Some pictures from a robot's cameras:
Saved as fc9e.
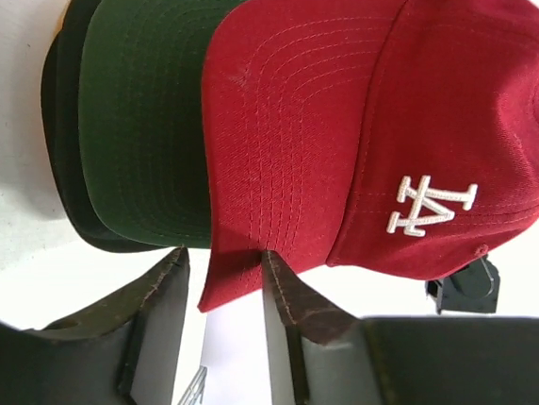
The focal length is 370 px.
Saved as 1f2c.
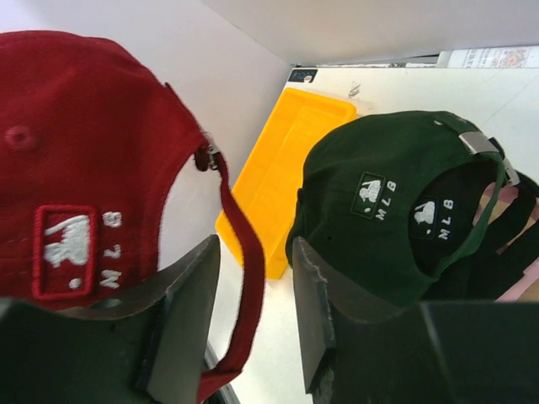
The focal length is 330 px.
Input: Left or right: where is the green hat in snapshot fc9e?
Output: Left
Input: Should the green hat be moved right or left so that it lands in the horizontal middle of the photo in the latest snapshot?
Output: Left
